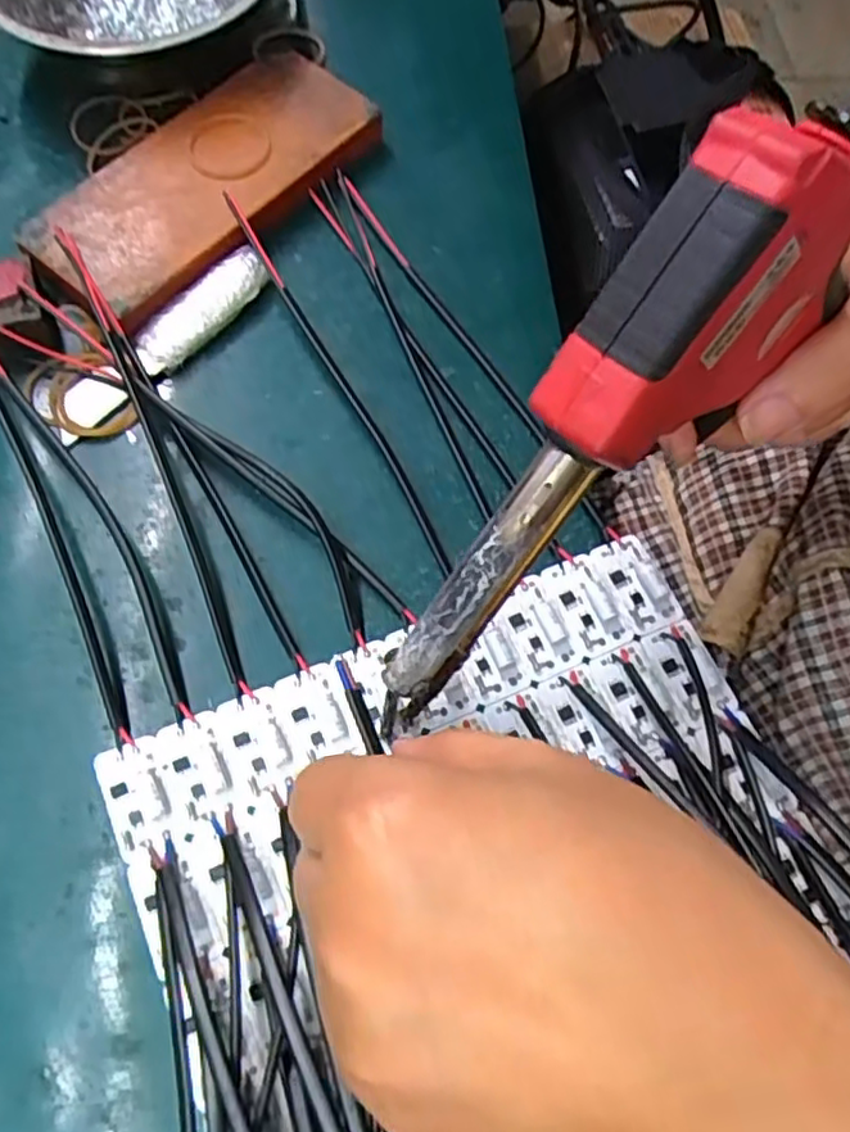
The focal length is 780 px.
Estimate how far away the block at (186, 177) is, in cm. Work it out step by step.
Edges: (63, 294), (341, 79)
True size: about 14.3 cm
Size in pixels = sqrt((341 - 63)^2 + (294 - 79)^2) = 351 px
Depth = focal length * true size / size in pixels = 780 * 14.3 / 351 = 31.8 cm
